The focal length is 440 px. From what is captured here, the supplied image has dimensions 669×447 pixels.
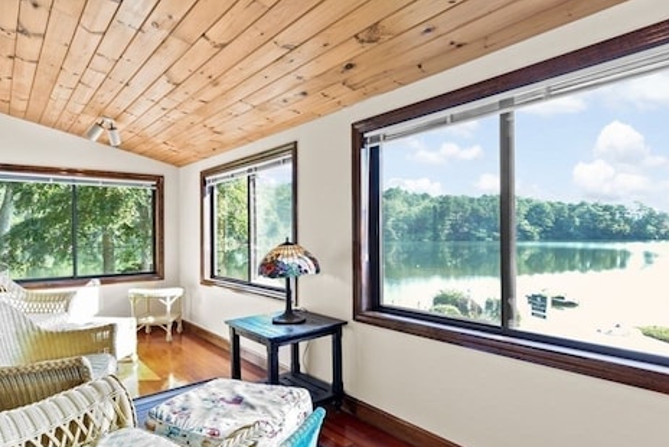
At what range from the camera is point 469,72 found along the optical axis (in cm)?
224

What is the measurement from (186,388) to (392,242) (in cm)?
192

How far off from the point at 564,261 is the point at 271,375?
1.67 meters

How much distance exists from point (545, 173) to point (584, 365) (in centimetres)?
85

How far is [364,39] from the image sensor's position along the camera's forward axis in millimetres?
2097

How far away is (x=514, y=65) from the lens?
2059 mm

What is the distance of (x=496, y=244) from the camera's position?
2.25m

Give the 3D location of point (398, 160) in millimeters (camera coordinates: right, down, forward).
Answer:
(394, -388, 2774)

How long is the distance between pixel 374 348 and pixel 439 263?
0.67 meters

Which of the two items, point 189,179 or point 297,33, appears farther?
point 189,179

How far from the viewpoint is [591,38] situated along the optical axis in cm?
180

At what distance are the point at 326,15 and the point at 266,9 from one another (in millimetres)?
263

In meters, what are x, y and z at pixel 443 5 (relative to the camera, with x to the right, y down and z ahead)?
(0.42, -0.86, 1.78)

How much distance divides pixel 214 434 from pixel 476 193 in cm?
170

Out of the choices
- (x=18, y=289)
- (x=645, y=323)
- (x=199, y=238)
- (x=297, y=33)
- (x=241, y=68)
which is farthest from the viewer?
(x=199, y=238)

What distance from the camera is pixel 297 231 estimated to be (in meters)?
3.42

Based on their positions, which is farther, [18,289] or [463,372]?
[18,289]

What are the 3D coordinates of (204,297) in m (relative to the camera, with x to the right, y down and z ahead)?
(-1.47, 0.83, 4.82)

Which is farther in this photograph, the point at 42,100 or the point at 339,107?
the point at 42,100

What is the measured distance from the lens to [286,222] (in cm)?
373

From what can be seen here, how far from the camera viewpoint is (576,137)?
1985 millimetres

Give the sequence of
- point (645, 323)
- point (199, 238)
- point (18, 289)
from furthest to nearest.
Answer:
point (199, 238)
point (18, 289)
point (645, 323)

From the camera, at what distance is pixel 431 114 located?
243 cm
